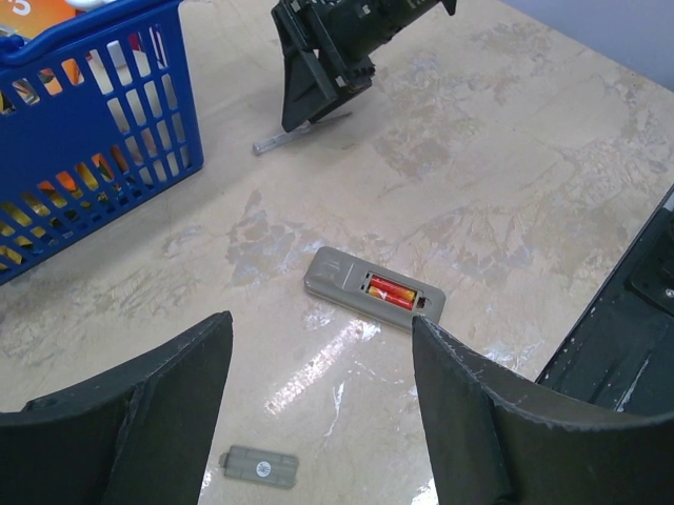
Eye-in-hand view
Give the 3D distance separating the spot at pixel (x=241, y=208) and the spot at pixel (x=28, y=24). Report lengths in cm. Say it as you would aloud.
Answer: Twenty-three centimetres
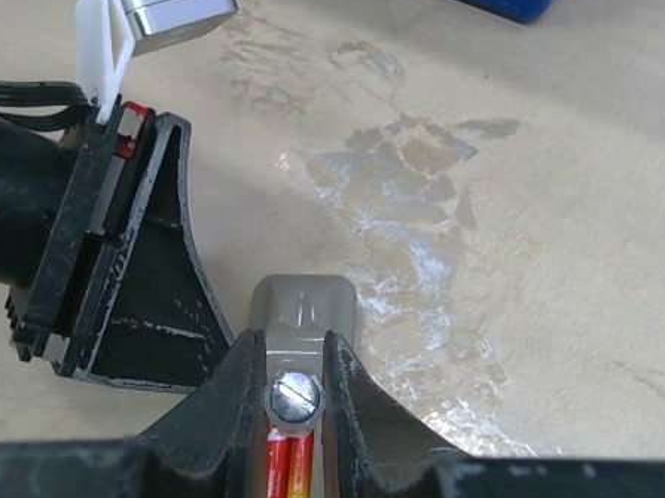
Give the 3D distance separating the spot at pixel (x=436, y=412) and the spot at pixel (x=560, y=191). Report lengths in cm. Say it as you would aloud.
Answer: Thirteen centimetres
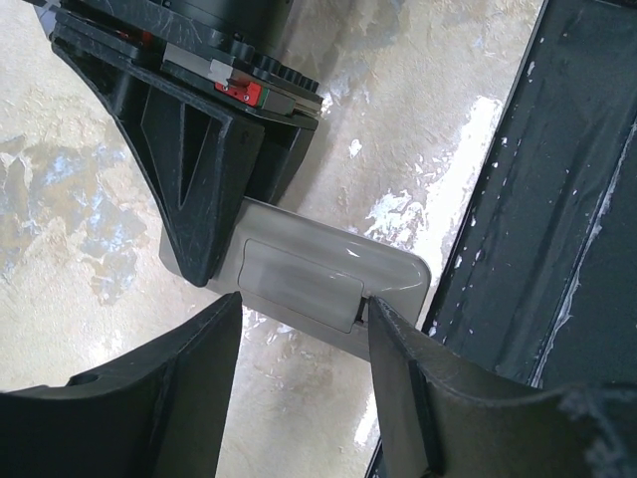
Give the 3D distance separating the spot at pixel (x=342, y=161) and the spot at pixel (x=586, y=134). Report lengths in cm. Say it as you would aloud.
Answer: Thirteen centimetres
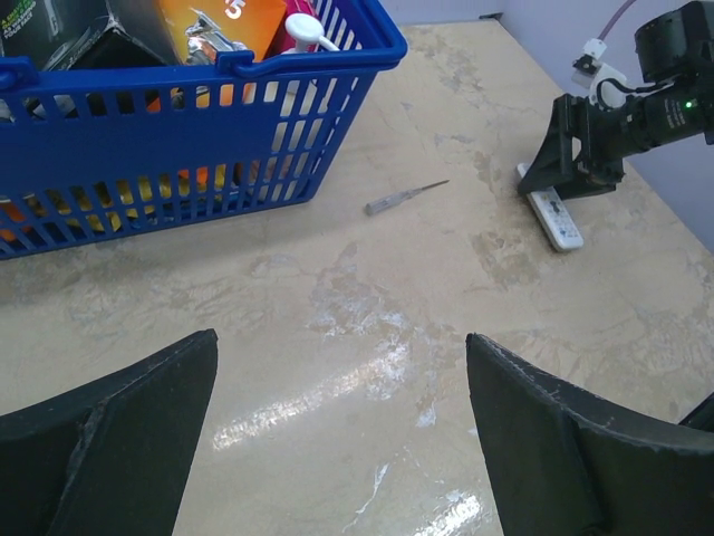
Give the 3D distance separating the spot at pixel (x=115, y=250) and the spot at pixel (x=73, y=111). Report lengths in cm. Say it as you would aloud.
Answer: Sixteen centimetres
